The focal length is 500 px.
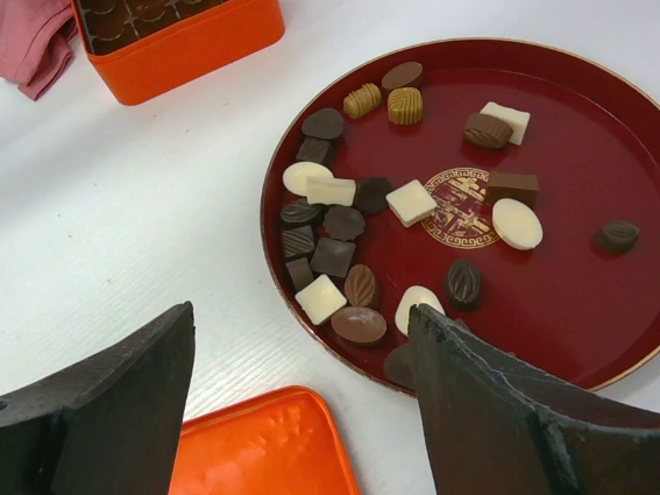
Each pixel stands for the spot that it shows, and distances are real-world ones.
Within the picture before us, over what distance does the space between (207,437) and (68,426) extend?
0.913 feet

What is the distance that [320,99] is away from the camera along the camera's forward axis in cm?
41.8

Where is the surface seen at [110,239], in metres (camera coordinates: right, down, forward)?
(-0.185, -0.007, 0.414)

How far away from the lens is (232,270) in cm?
38.5

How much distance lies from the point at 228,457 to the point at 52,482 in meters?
0.275

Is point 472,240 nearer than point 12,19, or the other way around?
point 472,240

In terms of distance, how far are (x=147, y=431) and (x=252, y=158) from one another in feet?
1.153

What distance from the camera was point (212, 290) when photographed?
0.380m

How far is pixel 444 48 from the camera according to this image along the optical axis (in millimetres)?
430

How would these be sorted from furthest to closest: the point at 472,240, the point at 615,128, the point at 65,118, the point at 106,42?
1. the point at 65,118
2. the point at 106,42
3. the point at 615,128
4. the point at 472,240

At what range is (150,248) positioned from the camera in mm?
405

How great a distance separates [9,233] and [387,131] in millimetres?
343

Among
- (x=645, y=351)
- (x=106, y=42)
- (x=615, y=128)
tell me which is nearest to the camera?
(x=645, y=351)

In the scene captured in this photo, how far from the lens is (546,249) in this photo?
0.355 m

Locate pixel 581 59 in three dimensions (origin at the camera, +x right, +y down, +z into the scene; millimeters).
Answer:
(194, -145, 399)

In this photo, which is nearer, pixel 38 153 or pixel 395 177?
pixel 395 177

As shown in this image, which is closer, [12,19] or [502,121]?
[502,121]

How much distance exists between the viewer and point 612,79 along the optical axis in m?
0.388

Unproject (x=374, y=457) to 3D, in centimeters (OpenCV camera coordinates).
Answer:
(2.7, 13.0, 31.1)

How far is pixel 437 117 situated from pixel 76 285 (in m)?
0.326

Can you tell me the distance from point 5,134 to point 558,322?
528 millimetres

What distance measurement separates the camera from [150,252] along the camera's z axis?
0.403m

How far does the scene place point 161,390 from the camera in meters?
0.111
